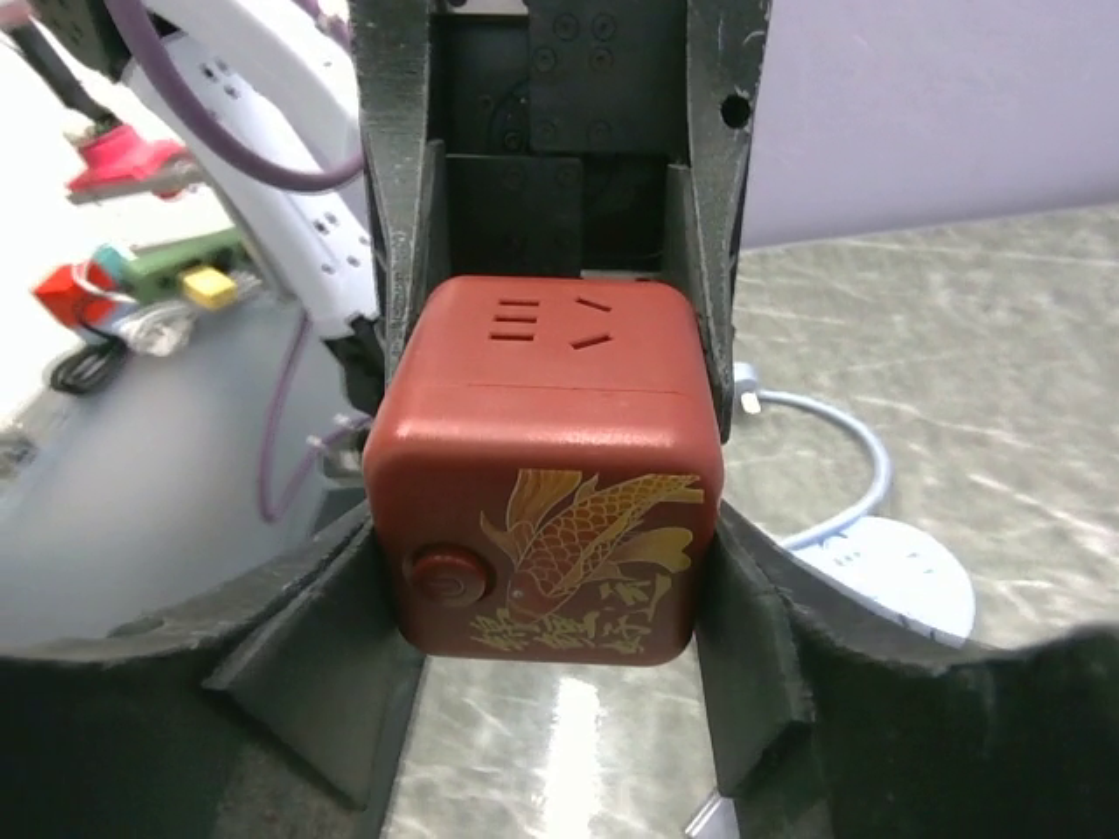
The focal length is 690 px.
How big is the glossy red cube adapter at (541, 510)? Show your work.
Actual size ≈ 7.4 cm
Edge pixels: (535, 659), (551, 278)
Size in the image = √((551 − 535)² + (659 − 278)²) = 381 px
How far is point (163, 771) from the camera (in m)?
0.060
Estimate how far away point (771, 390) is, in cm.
56.2
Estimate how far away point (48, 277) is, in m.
0.838
